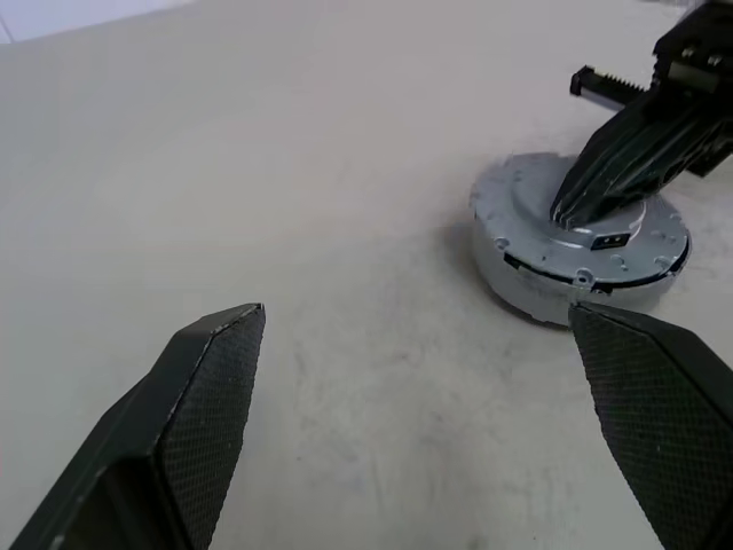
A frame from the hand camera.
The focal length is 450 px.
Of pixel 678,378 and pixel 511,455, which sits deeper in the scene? Pixel 511,455
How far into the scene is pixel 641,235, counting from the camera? 183 millimeters
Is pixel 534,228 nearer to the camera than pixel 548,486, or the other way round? Pixel 548,486
